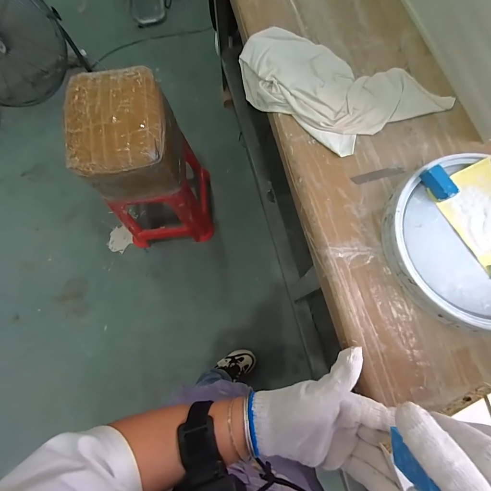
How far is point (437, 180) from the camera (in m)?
0.474
